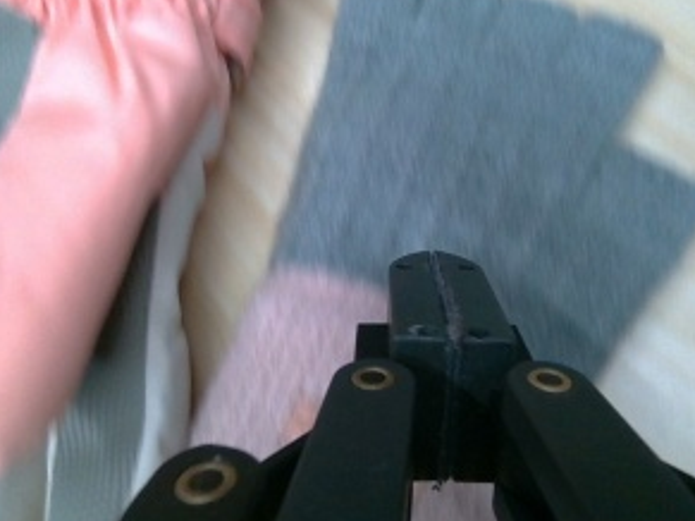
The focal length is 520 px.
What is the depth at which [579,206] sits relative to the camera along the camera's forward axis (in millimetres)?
138

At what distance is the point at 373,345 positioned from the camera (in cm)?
8.7

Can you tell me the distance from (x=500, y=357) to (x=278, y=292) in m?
0.081

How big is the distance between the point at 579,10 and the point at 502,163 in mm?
61

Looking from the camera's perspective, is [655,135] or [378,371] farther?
[655,135]

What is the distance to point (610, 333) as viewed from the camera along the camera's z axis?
0.419ft

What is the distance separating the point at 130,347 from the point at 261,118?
7.9 cm

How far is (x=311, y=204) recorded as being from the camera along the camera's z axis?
0.149 metres

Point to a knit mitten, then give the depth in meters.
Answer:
(495, 149), 0.138 meters

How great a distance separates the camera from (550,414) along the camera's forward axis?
0.201ft

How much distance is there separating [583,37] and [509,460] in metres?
0.135

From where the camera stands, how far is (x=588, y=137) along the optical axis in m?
0.143

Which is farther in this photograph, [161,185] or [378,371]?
[161,185]

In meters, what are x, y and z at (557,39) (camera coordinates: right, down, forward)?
(0.064, -0.067, 0.153)

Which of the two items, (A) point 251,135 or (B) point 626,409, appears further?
(A) point 251,135

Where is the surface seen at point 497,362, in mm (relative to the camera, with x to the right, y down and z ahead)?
(22, 15, 74)

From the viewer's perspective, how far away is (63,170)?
0.349ft

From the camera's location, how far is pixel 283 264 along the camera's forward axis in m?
0.145
